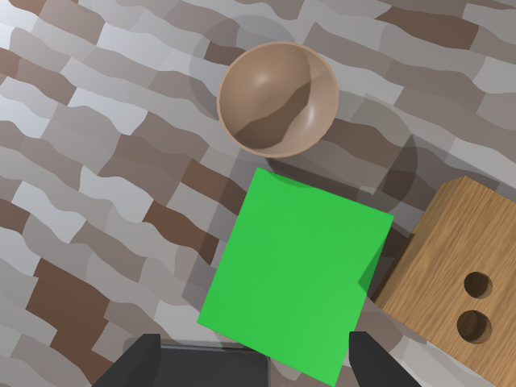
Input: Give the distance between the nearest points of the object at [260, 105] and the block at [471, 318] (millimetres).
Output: About 126 mm
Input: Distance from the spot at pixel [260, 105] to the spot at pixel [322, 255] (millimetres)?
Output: About 183 mm
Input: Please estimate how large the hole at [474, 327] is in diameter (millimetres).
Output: About 27 mm
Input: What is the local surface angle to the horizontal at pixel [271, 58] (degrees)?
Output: About 65°
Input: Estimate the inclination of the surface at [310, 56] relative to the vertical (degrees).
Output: About 14°
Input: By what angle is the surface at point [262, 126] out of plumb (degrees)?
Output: About 87°
